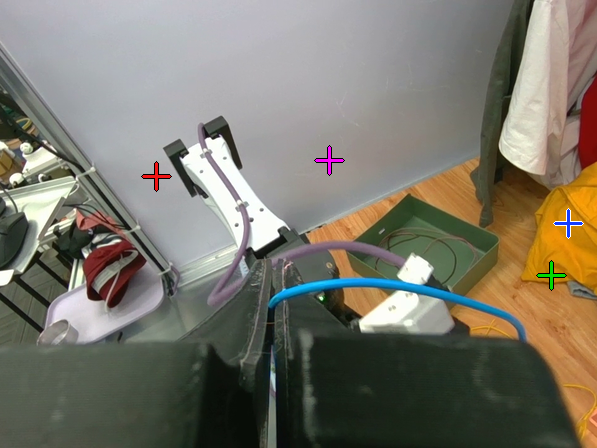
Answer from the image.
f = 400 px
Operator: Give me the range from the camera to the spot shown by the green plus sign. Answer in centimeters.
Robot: The camera is 67.0 centimeters from the spot shown by the green plus sign.
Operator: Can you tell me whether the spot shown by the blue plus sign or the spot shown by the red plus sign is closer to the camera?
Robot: Closer: the spot shown by the blue plus sign
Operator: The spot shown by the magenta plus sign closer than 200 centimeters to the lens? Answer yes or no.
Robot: Yes.
